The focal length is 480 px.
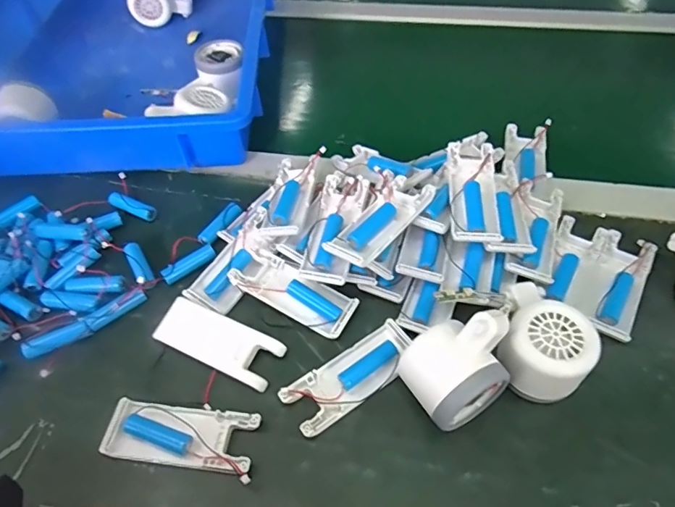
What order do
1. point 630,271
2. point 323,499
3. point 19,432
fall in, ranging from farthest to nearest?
point 630,271 → point 19,432 → point 323,499

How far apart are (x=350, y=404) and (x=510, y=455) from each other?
114 millimetres

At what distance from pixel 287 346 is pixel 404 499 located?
138 millimetres

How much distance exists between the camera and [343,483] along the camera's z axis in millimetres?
321

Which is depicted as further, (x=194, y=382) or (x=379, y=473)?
(x=194, y=382)

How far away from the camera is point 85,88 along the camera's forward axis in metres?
0.61

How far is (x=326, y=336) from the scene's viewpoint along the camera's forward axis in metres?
0.38

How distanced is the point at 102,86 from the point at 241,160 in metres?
0.26

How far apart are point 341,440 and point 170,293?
19.8cm

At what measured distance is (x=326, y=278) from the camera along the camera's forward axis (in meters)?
0.38

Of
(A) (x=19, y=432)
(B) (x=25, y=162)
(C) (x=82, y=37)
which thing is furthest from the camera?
(C) (x=82, y=37)

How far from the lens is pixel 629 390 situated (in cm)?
35.0

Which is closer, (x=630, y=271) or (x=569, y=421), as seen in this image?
(x=569, y=421)

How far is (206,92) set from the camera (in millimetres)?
479

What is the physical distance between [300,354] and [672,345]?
28.9cm

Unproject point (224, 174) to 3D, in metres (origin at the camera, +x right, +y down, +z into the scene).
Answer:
(-0.121, -0.084, 0.508)

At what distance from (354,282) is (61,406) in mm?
246

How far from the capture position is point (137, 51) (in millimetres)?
683

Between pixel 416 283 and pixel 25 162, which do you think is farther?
pixel 25 162

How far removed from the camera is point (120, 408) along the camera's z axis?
348 millimetres

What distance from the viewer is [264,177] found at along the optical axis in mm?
496

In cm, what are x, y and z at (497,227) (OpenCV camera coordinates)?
(13.1, -2.2, 39.2)

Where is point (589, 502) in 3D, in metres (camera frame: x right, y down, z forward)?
(0.162, 0.160, 0.307)
